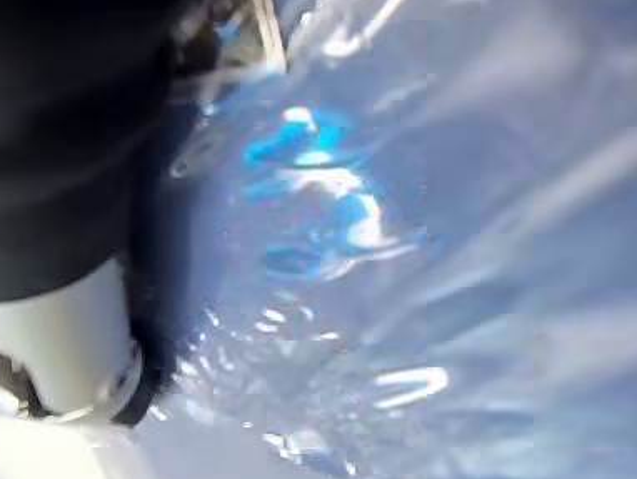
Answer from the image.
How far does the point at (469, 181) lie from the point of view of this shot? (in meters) 0.141 m
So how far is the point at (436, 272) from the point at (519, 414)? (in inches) 3.0 in
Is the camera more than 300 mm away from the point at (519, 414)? no
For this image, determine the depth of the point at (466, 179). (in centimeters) 14.1 cm
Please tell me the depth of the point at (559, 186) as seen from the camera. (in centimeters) 13.2 cm
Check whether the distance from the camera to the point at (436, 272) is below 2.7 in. no
